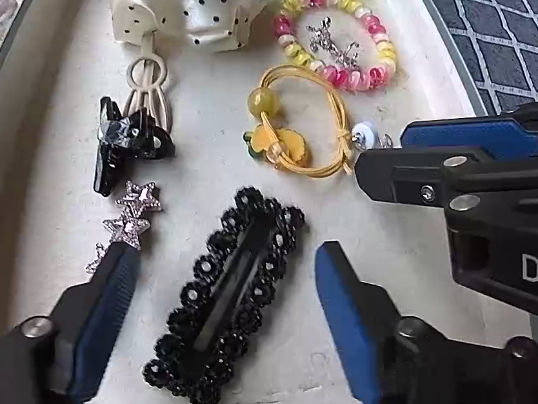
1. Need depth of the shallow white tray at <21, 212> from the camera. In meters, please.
Estimated at 0.152 meters.
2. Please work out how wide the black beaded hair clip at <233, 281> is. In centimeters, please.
About 2.6 centimeters.
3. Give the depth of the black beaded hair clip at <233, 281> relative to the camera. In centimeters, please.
That's 12.9 centimeters.
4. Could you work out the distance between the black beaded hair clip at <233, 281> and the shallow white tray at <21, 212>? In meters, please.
Approximately 0.094 meters.
